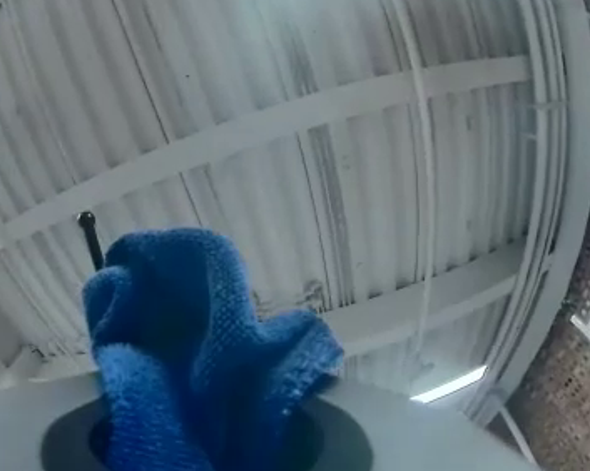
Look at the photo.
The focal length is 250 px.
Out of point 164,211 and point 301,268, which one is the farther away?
Of the pair point 164,211 and point 301,268, the one farther out is point 301,268.
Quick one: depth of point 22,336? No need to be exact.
Point 22,336 is at a depth of 1.8 m.
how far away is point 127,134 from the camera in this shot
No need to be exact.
The camera is separated from point 127,134 by 1.3 m.
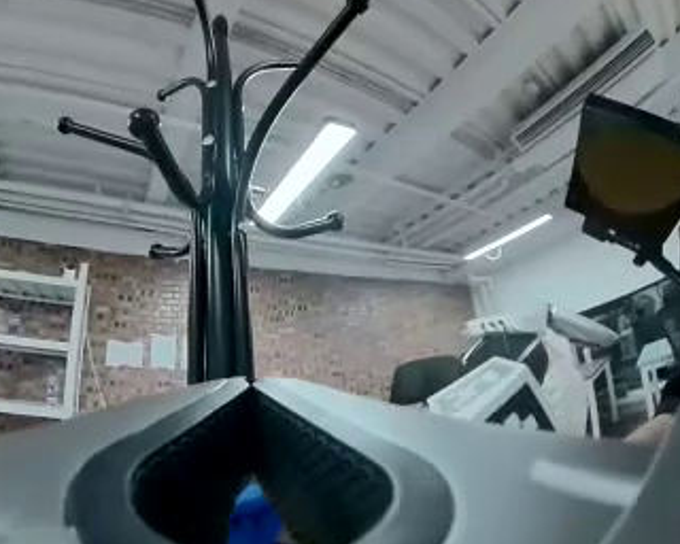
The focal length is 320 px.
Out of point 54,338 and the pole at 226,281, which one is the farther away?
Of the pair point 54,338 and the pole at 226,281, the one farther out is point 54,338.
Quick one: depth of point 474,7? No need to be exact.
Point 474,7 is at a depth of 1.6 m.
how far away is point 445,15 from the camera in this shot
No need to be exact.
The camera is separated from point 445,15 by 1.7 m.
